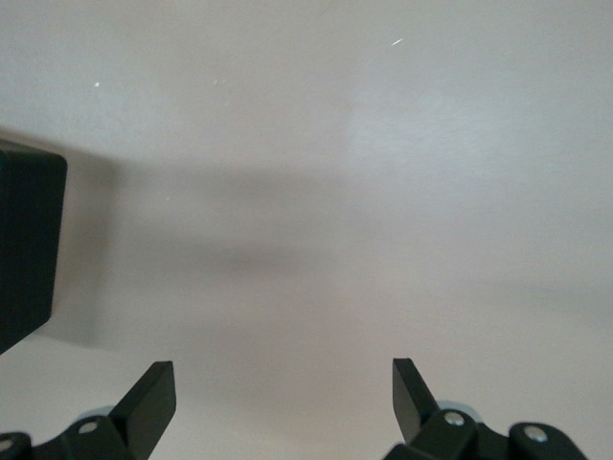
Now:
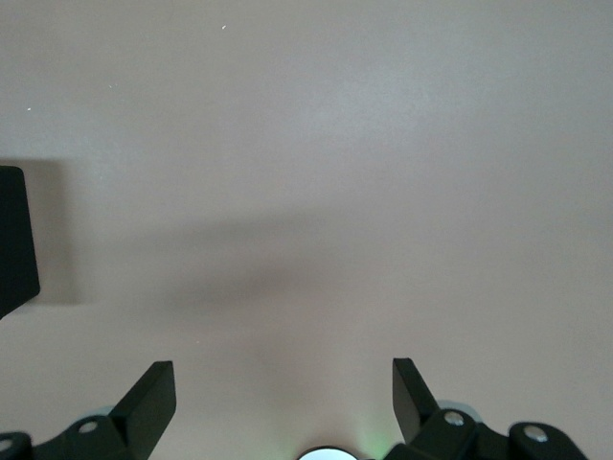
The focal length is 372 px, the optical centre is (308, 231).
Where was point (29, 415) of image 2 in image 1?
out of view
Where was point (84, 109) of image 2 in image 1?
[171, 104]
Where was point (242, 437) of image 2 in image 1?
out of view
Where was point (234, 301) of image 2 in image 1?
[299, 400]
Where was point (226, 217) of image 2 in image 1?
[323, 295]
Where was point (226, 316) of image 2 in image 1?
[283, 415]
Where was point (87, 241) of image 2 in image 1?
[128, 276]
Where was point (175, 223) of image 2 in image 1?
[252, 285]
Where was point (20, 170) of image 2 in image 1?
[64, 161]
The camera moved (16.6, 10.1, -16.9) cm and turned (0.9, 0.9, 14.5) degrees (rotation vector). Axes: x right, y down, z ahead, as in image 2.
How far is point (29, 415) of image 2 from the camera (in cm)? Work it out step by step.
In image 1: out of view, so can't triangulate
Depth by eye ≈ 70.1 cm
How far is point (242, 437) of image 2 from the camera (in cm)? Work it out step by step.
In image 1: out of view, so can't triangulate
Depth by eye ≈ 69.8 cm
